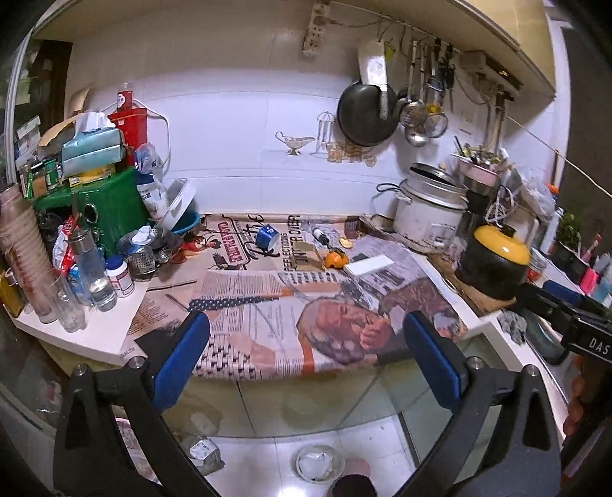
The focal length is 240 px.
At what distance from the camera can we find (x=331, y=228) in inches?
33.40

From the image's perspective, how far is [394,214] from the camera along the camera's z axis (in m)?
0.920

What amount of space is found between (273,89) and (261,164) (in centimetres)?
25.6

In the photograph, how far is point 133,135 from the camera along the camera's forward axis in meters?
0.514

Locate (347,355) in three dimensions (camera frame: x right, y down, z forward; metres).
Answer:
(0.076, 0.201, 0.397)

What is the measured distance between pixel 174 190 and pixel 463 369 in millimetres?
741

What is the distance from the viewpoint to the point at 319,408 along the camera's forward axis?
56.6cm

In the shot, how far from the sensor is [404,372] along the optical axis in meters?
0.520

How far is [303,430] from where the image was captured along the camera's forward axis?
725 mm

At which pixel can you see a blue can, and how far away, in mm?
(266, 235), 644 mm

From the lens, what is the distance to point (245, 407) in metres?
0.492

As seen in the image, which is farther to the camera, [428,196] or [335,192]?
[335,192]

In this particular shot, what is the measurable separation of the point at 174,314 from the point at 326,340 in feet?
1.029

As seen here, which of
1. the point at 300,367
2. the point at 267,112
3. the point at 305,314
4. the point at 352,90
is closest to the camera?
the point at 300,367

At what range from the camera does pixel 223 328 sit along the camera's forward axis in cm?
41.8

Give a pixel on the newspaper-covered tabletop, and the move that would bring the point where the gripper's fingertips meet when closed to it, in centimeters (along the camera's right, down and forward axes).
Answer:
(268,306), offset (-8.1, 9.3, 35.6)

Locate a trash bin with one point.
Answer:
[319,463]

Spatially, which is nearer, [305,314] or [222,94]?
[305,314]

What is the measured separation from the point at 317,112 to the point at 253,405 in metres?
0.872

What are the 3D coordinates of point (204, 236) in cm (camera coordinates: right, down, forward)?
(-32.7, -3.1, 70.2)
